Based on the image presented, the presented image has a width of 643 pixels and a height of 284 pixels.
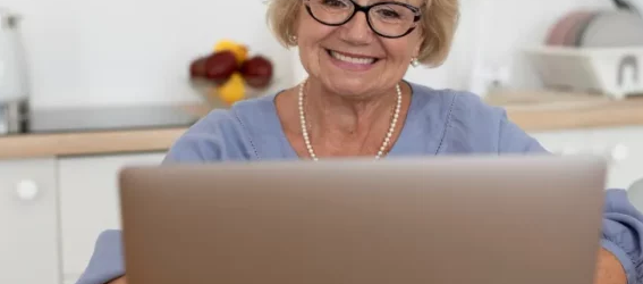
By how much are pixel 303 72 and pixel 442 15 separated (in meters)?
0.95

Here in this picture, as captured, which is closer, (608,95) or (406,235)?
(406,235)

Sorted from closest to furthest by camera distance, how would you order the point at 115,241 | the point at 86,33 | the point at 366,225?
1. the point at 366,225
2. the point at 115,241
3. the point at 86,33

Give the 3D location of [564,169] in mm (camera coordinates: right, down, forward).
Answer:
(156, 18, 746)

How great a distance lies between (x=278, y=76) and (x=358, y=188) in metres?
2.03

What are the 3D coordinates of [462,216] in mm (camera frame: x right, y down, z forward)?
(89, 47, 736)

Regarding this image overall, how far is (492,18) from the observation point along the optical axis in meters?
2.95

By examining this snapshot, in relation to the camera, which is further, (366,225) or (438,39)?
(438,39)

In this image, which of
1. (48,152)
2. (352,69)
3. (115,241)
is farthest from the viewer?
(48,152)

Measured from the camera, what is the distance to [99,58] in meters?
2.66

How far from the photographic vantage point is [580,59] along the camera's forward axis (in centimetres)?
275

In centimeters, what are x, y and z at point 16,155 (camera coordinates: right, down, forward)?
(-57, 2, 212)

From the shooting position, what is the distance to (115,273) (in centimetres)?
127

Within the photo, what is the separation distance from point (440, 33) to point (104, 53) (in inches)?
48.7

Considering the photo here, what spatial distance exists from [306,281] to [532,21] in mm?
2349

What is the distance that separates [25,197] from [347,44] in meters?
0.87

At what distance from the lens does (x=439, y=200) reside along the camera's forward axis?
729 millimetres

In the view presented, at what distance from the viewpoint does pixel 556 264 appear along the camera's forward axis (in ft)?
2.52

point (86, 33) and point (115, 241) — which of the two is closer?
point (115, 241)

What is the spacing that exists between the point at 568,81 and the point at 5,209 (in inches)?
55.6

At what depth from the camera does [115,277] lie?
1.27 m

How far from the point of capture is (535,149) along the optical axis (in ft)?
5.10

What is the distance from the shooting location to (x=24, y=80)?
7.80 ft
